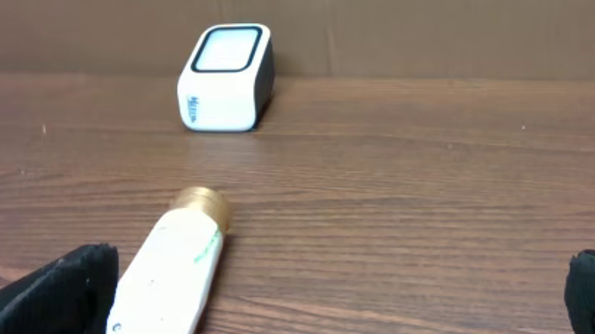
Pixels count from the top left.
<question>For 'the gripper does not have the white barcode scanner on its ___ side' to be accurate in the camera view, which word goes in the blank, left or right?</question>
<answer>Right</answer>
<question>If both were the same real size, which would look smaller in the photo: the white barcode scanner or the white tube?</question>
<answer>The white barcode scanner</answer>
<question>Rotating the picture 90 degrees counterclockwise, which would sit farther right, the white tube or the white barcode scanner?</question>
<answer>The white tube</answer>
